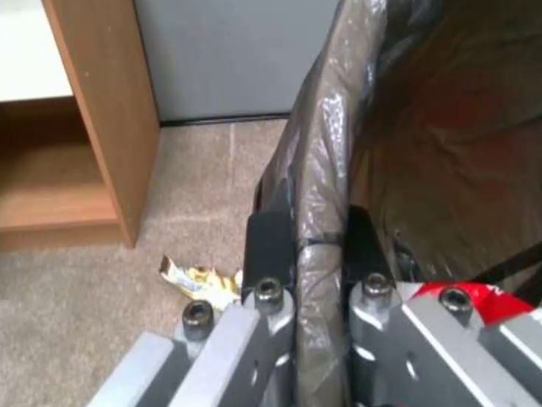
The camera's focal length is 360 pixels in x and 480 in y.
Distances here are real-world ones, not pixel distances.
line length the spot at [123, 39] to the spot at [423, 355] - 80.0 cm.
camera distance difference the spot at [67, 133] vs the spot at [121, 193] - 19.1 cm.
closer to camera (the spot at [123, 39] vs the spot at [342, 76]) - The spot at [342, 76].
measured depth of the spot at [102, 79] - 65.8 cm.
